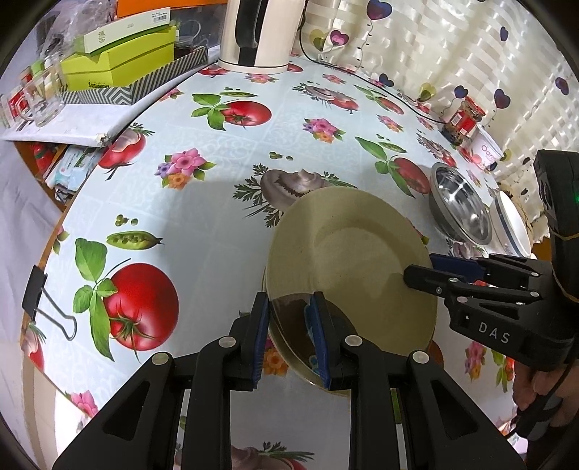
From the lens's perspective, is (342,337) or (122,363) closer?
(342,337)

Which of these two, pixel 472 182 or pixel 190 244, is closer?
pixel 190 244

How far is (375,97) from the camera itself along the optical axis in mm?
394

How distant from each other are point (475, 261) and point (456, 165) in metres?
0.345

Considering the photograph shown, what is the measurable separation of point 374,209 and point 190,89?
31.5 cm

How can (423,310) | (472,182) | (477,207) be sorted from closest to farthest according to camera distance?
(423,310) → (477,207) → (472,182)

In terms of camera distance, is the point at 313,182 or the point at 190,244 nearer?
the point at 190,244

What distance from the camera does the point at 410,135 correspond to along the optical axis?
33.7 cm

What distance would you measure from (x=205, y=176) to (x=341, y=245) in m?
0.138

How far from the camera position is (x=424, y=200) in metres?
0.252

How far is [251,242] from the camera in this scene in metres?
0.175

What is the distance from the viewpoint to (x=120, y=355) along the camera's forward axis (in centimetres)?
11.3

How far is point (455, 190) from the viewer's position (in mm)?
251

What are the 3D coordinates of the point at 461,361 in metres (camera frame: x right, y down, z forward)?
(0.192, 0.131, 0.163)

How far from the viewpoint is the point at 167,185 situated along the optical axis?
0.593 feet

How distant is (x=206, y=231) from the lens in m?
0.171

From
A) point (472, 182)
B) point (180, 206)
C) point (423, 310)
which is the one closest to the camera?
point (423, 310)

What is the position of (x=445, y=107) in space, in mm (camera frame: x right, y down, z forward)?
(454, -391, 433)

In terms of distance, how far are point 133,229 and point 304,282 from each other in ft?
0.484

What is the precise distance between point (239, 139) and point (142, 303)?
0.190 metres

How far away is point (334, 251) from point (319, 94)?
1.016 feet

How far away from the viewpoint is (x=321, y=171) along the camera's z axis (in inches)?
8.93

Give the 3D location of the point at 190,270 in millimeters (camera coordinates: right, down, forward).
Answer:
(-73, 20, 154)
